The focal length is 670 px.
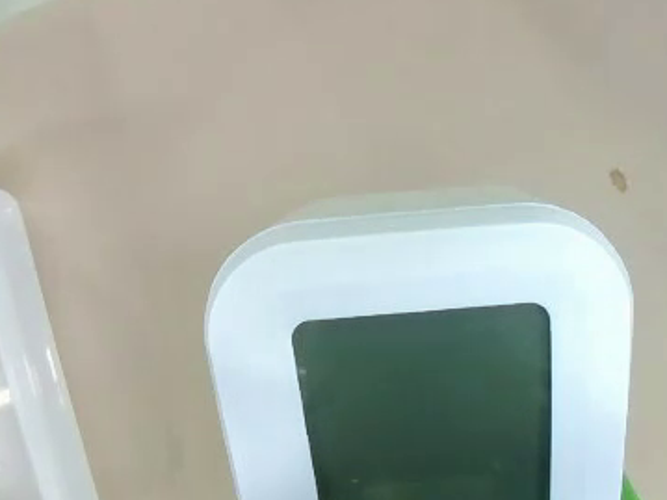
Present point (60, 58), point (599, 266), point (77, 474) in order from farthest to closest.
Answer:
point (60, 58) > point (77, 474) > point (599, 266)

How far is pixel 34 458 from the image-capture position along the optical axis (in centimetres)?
36.4

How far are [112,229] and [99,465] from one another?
0.571 ft

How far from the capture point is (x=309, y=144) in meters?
0.453

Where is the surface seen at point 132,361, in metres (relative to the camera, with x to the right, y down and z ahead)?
(-0.145, 0.077, 0.463)

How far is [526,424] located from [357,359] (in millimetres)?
31

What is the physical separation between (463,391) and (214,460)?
0.391 m

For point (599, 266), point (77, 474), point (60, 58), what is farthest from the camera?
point (60, 58)

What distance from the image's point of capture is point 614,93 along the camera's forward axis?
1.439 feet

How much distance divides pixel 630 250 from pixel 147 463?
380mm

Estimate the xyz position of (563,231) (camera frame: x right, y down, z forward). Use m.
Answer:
(0.035, -0.003, 0.098)

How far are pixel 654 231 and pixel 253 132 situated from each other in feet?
0.948

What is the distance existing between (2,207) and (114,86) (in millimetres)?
116

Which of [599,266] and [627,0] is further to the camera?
[627,0]

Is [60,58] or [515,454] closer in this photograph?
[515,454]

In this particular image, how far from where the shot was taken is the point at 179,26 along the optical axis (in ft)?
1.501

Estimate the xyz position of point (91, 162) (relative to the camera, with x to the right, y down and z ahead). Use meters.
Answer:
(-0.174, -0.065, 0.463)

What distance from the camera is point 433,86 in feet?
1.466

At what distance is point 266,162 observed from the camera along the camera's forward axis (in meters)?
0.455

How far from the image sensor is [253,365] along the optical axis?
0.107m

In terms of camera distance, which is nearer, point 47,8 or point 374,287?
point 374,287

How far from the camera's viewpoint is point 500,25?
444 mm

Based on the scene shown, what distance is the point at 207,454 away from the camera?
460 millimetres
